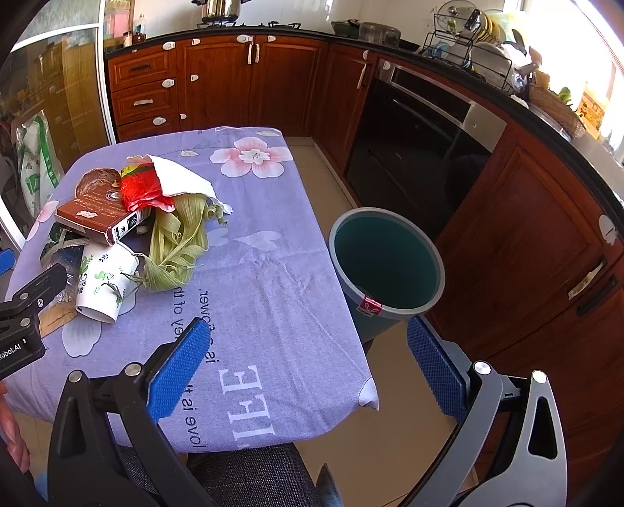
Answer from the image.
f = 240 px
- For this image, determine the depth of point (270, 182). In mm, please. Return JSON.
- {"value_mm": 394}
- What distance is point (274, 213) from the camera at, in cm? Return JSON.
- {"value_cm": 34.8}
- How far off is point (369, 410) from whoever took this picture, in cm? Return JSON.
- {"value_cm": 59.2}
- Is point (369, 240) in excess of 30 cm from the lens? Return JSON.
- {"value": true}
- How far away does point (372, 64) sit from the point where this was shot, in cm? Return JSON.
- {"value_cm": 70.6}
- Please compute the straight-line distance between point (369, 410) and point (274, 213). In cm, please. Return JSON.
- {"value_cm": 63.5}
